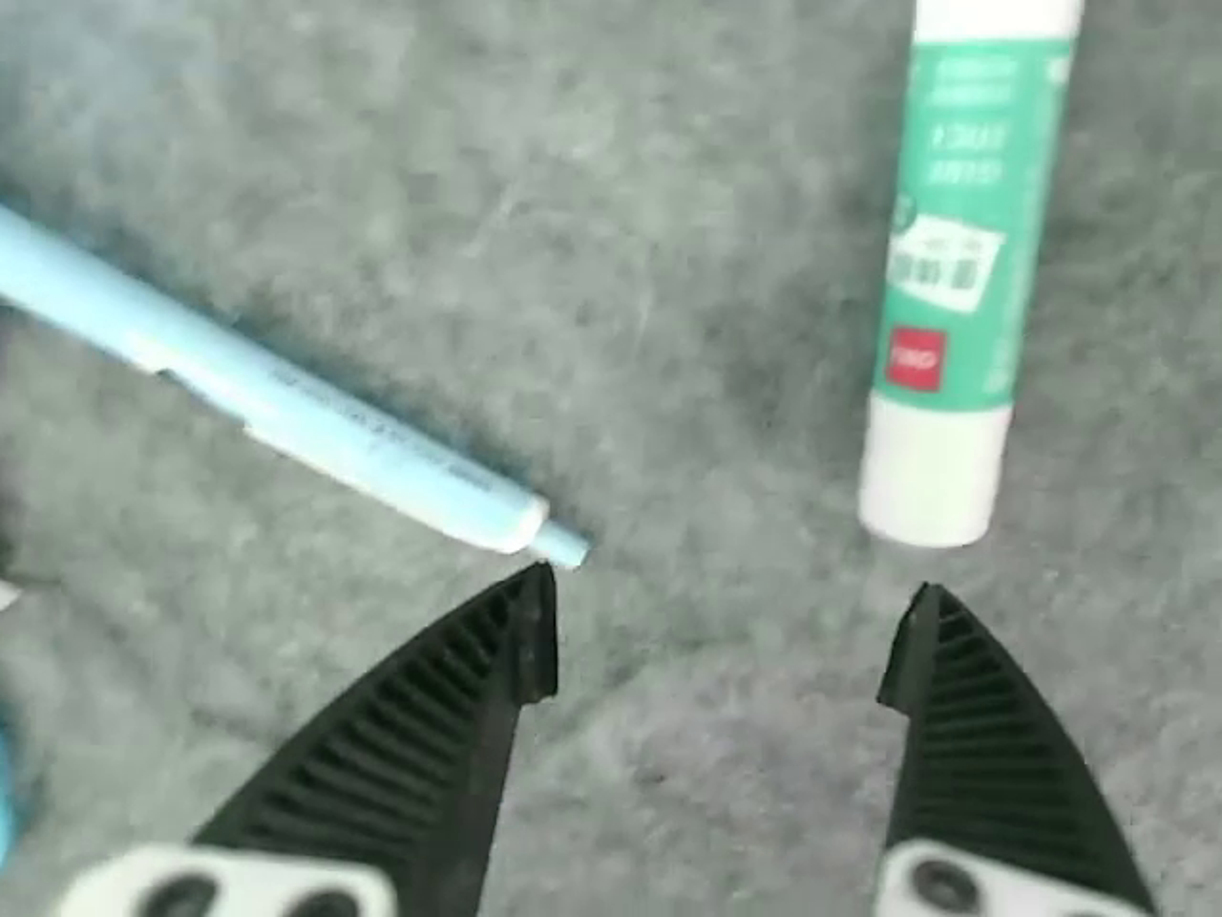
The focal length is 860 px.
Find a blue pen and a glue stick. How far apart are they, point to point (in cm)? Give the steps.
Blue pen: at (289, 409), depth: about 14.2 cm
Glue stick: at (961, 268), depth: about 12.2 cm
Difference in the image plane: about 10.5 cm
Depth difference = 14.2 - 12.2 = 2.0 cm
Distance = sqrt(difference in the image plane^2 + depth difference^2) = sqrt(10.5^2 + 2.0^2) = 10.7 cm
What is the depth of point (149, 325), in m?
0.134
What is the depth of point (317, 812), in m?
0.084
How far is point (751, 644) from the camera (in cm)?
16.0
